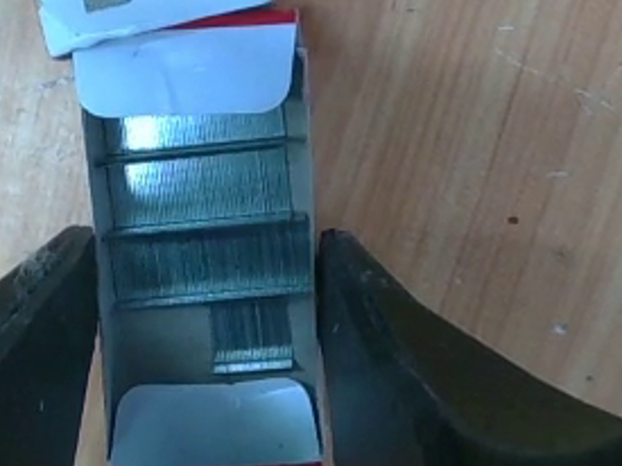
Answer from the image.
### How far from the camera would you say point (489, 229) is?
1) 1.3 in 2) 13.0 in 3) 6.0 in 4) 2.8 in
3) 6.0 in

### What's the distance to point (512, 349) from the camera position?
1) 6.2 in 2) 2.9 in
1) 6.2 in

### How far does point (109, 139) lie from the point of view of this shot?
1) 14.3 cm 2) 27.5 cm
1) 14.3 cm

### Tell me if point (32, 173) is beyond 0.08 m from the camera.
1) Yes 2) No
1) Yes

